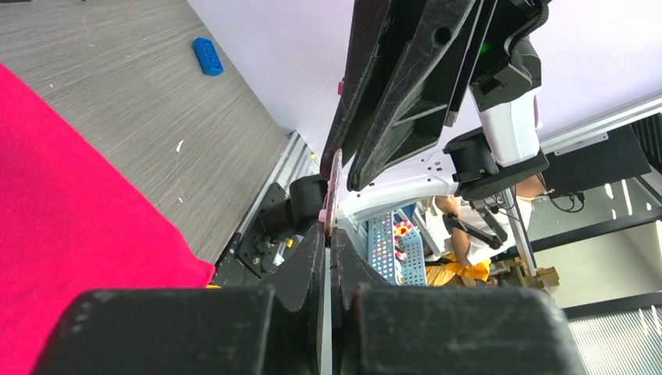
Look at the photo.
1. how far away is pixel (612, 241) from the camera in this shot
412.9 centimeters.
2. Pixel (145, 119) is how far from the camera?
47.5 centimeters.
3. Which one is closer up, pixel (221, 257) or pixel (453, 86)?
Pixel (453, 86).
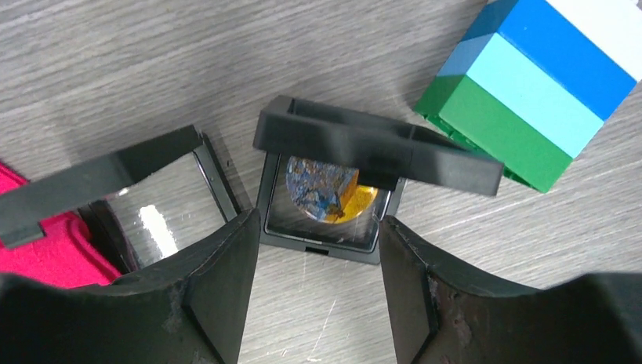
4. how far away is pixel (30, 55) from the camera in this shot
15.1 centimeters.
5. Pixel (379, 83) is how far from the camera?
16.3 centimeters.
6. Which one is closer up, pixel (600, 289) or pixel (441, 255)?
Pixel (600, 289).
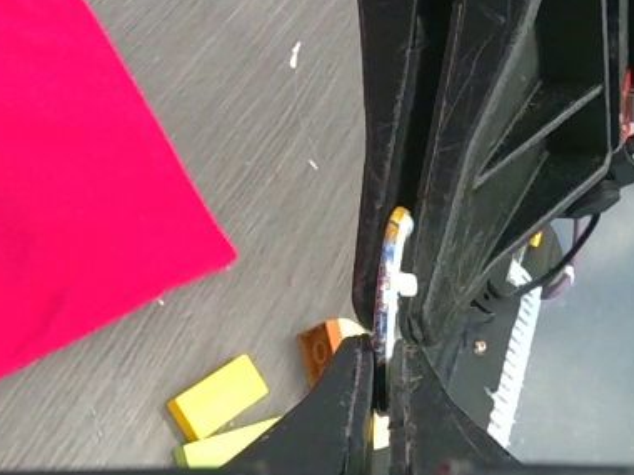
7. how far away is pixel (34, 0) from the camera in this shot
43.1 centimeters.
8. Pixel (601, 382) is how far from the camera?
61.1 centimeters.
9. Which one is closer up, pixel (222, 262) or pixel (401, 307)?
Pixel (401, 307).
